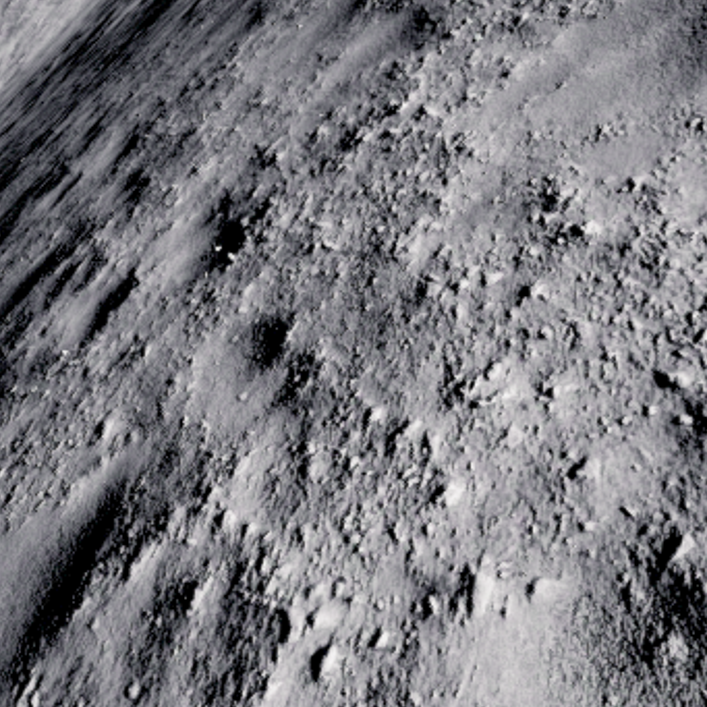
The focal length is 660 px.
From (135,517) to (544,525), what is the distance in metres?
1.87

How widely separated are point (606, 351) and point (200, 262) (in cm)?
299

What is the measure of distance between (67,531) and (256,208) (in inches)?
92.3

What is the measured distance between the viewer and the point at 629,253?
242 centimetres

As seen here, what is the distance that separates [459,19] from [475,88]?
1.11 meters

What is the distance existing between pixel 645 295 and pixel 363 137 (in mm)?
2543

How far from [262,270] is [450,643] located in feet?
8.47

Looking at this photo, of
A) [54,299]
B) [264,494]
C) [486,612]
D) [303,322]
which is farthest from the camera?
[54,299]

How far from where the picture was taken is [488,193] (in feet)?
10.3

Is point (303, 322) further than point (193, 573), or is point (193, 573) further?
point (303, 322)

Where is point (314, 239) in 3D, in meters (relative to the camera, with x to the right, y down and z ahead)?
(-0.19, -0.60, 3.80)

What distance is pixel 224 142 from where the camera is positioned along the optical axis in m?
5.91

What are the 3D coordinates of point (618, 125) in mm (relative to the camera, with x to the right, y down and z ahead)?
(1180, -985, 2957)

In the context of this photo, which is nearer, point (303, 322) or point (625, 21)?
point (303, 322)

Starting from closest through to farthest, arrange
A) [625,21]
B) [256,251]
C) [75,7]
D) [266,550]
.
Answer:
[266,550], [625,21], [256,251], [75,7]

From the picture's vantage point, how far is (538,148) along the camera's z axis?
318 cm

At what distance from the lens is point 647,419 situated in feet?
6.31

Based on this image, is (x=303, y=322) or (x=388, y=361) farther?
(x=303, y=322)

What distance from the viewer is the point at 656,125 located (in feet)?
9.25

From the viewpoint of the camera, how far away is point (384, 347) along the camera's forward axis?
2813 mm

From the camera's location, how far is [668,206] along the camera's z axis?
97.3 inches

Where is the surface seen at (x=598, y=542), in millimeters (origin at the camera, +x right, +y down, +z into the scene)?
(692, 535, 1753)

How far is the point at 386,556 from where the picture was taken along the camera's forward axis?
83.0 inches
